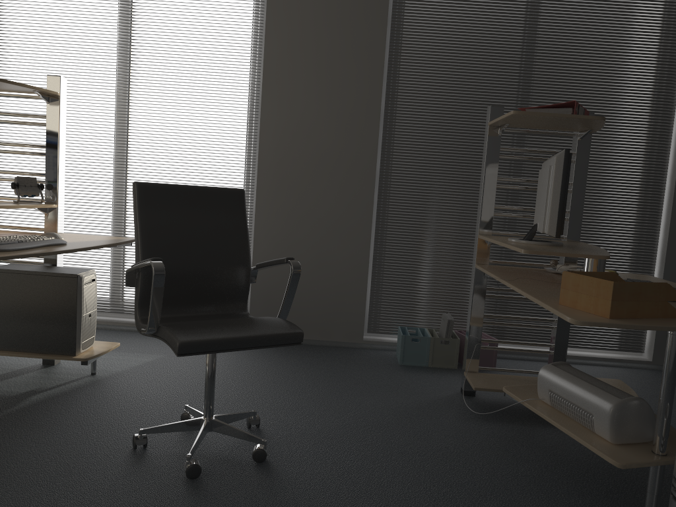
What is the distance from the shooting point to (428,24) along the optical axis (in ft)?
12.8

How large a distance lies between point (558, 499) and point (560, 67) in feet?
9.39

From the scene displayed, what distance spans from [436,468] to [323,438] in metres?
0.50

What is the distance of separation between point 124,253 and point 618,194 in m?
3.44

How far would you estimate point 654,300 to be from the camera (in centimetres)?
187

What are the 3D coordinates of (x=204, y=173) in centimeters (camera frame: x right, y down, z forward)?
(-92, -55, 402)

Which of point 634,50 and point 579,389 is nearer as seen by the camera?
point 579,389

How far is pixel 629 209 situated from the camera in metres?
4.01

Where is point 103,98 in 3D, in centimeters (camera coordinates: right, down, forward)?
(-164, -109, 410)

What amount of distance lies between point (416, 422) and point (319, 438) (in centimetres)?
52

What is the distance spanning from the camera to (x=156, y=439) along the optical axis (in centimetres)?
240

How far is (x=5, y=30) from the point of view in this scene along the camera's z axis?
13.0ft

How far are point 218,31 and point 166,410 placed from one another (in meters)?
2.63

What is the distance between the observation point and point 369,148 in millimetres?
3925

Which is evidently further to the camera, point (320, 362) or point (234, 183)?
point (234, 183)

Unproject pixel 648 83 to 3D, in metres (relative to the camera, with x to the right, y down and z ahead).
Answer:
(2.08, -1.14, 3.92)

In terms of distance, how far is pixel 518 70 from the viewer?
3.92 meters

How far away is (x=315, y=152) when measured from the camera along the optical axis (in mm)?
3933

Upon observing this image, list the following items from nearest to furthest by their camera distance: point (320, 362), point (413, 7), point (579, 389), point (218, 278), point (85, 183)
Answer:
point (579, 389), point (218, 278), point (320, 362), point (413, 7), point (85, 183)

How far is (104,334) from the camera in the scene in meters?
3.94

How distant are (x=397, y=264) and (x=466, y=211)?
595 millimetres

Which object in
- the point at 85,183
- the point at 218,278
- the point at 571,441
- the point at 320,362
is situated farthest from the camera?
the point at 85,183

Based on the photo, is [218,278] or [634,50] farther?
[634,50]
